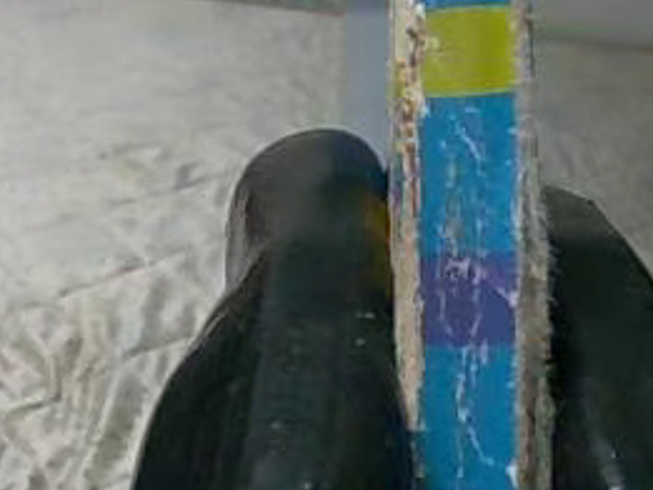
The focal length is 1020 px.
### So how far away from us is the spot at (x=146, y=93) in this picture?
114.4 cm from the camera.

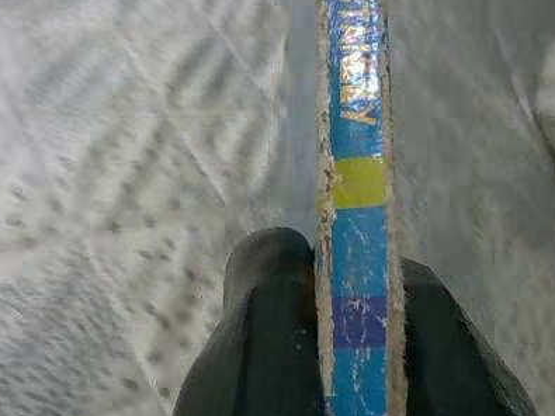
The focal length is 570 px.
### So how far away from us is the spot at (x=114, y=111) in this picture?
40.9 cm from the camera.

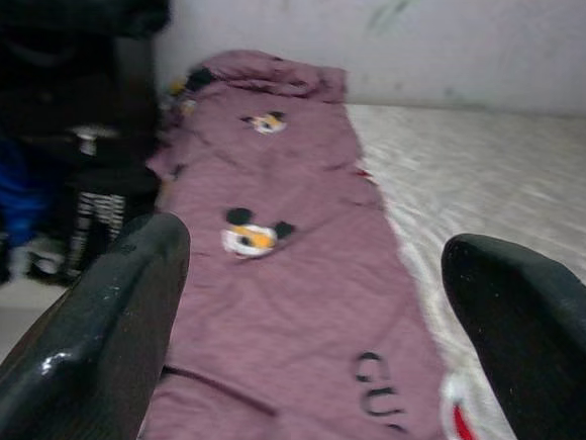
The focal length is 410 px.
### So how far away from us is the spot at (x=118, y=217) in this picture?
103.3 cm from the camera.

